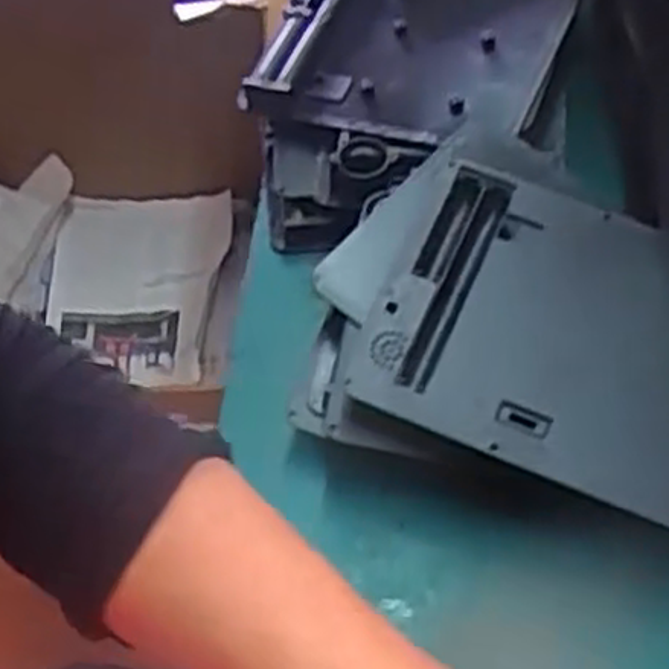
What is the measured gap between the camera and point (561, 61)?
0.510 meters

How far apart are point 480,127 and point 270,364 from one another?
0.136m

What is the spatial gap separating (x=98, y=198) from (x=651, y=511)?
0.884 meters

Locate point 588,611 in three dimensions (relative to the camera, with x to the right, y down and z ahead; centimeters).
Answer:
(9.8, 10.7, 40.5)

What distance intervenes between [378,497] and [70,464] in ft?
0.497

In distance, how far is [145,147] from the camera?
1093 millimetres

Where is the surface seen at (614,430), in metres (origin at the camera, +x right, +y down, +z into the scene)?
(0.100, 0.035, 0.380)

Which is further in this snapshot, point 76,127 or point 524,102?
point 76,127

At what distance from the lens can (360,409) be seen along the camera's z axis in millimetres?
402

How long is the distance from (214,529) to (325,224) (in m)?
0.217

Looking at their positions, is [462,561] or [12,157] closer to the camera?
[462,561]

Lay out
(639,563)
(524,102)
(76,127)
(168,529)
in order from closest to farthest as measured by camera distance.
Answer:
(168,529) → (639,563) → (524,102) → (76,127)

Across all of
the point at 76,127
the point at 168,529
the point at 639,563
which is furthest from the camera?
the point at 76,127

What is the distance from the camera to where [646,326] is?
405 millimetres

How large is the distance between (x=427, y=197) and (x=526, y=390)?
0.298 feet

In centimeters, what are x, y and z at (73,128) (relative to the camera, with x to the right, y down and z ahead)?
(-25.8, -20.1, 106.9)

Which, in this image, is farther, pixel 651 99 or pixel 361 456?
pixel 651 99

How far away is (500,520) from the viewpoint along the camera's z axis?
41.1 centimetres

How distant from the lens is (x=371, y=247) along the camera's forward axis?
0.427 m

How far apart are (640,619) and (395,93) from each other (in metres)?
0.257

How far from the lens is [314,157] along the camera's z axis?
1.652ft

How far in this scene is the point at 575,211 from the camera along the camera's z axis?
425 millimetres

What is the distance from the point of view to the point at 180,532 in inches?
11.64
